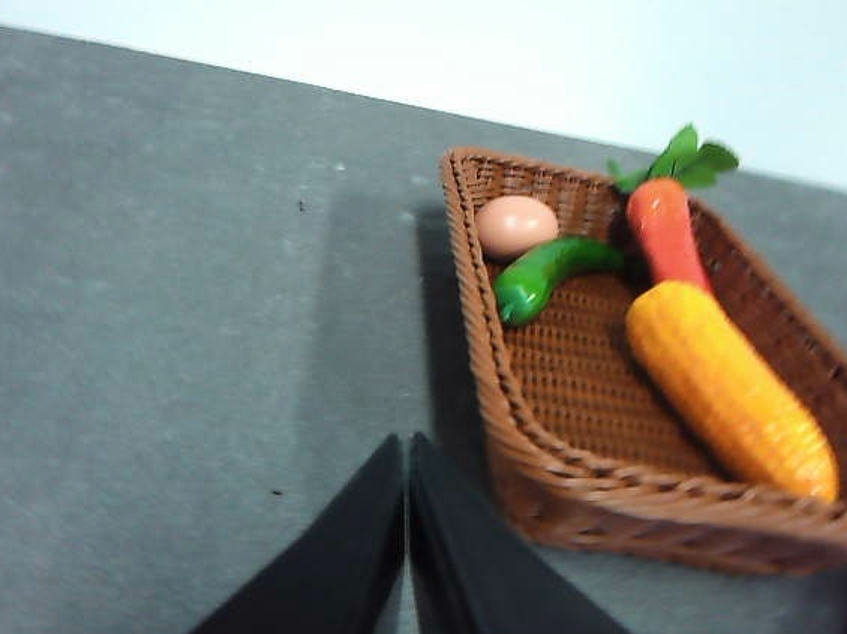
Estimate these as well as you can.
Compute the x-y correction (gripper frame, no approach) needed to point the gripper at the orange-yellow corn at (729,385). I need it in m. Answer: The sideways and vertical offset from the gripper's axis to the orange-yellow corn at (729,385) is 0.15 meters right and 0.08 meters down.
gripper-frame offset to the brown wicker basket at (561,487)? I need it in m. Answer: You'd move 0.05 meters right, 0.07 meters down and 0.08 meters forward.
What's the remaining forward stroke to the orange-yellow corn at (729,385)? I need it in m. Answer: Around 0.17 meters to go.
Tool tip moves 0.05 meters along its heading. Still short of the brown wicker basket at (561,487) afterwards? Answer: Yes
